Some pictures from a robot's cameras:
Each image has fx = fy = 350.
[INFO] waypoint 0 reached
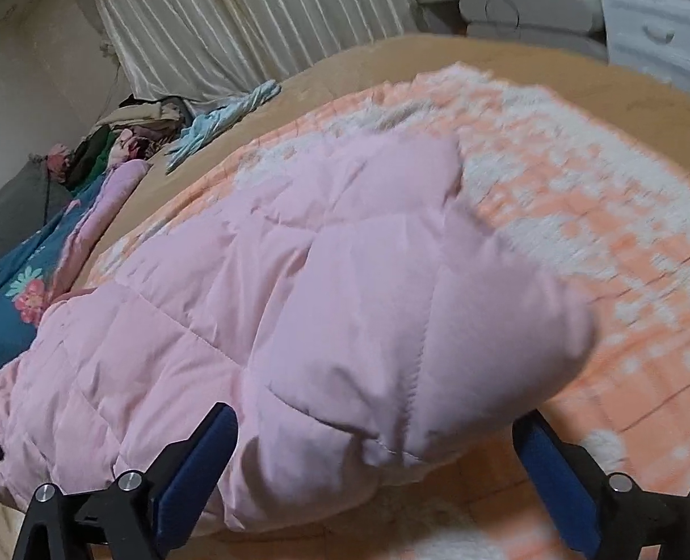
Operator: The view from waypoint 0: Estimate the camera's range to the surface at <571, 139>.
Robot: It's about 29.0 centimetres away.
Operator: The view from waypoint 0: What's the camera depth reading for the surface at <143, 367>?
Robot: Looks like 16.2 centimetres.
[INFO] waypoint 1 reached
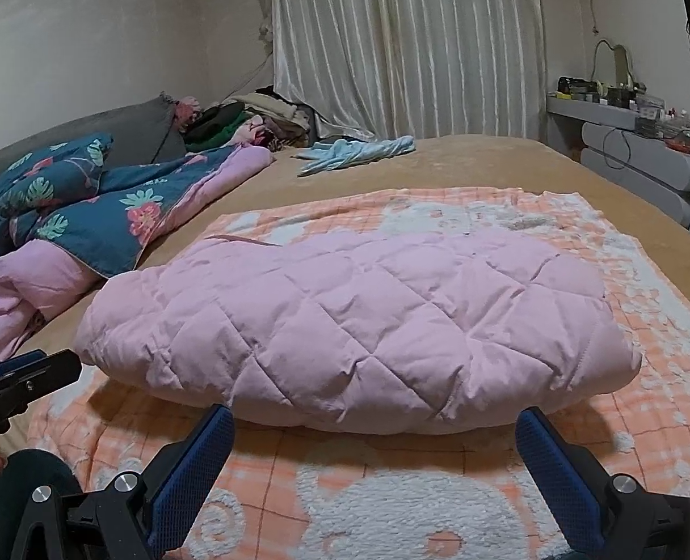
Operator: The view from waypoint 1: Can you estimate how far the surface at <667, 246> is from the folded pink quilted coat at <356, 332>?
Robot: Close to 65.5 centimetres.
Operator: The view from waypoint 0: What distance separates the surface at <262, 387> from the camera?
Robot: About 12.8 centimetres.
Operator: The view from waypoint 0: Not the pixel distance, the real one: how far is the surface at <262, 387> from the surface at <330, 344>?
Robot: Just about 3.8 centimetres.
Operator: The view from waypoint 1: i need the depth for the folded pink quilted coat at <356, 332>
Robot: Around 27.2 centimetres.
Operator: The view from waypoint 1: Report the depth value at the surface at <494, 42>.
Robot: Somewhere near 215.9 centimetres.
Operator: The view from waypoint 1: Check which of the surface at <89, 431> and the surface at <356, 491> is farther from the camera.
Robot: The surface at <89, 431>, by depth.
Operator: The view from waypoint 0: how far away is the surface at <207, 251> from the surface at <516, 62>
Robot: Estimated: 67.2 centimetres.
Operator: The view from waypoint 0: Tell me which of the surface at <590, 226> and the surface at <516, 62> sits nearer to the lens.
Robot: The surface at <590, 226> is nearer the lens.
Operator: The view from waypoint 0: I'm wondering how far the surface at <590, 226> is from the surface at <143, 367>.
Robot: approx 30.6 centimetres
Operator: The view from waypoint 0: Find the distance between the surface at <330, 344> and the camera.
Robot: Depth: 11.1 centimetres.
